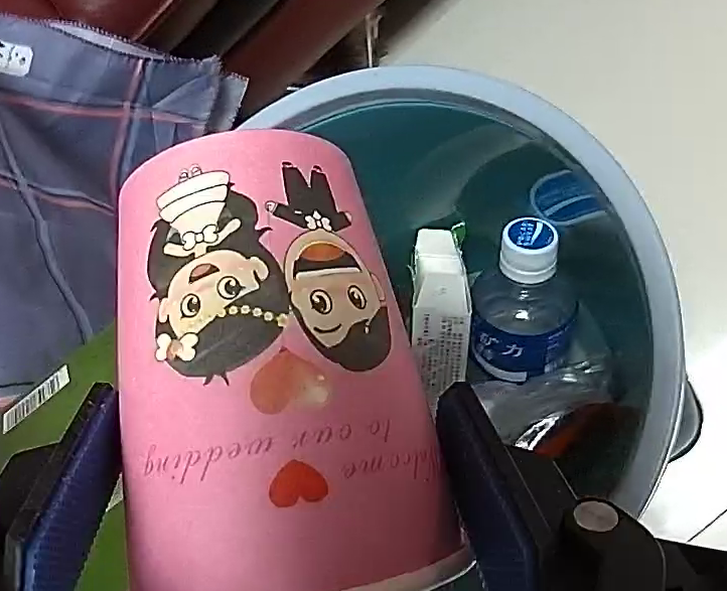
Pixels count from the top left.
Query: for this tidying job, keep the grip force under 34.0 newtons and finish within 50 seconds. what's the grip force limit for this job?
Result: 34.0 newtons
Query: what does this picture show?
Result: a gripper holding a pink wedding-themed paper cup by a bin that has a plastic bottle and a small white box in it.
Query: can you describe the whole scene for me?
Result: a gripper is holding a pink paper cup with a cartoon bride and groom on it, upside down, in front of a round bin. inside the bin there's a clear plastic bottle with a blue label, a small white box and some crinkly clear plastic. a blue checked cloth and something green with a barcode are off to the left, and the floor is pale.
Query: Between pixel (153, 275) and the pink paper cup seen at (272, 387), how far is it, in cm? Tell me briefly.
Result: About 3.1 cm apart.
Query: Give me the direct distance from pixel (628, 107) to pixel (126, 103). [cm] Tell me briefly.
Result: roughly 51.8 cm
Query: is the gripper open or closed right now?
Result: it's closed around the item between its jaws, though the jaws aren't touching each other.
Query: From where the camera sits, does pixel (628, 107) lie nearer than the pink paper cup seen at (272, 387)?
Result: no
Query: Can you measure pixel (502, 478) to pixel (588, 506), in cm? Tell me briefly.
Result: That's roughly 1.4 cm.
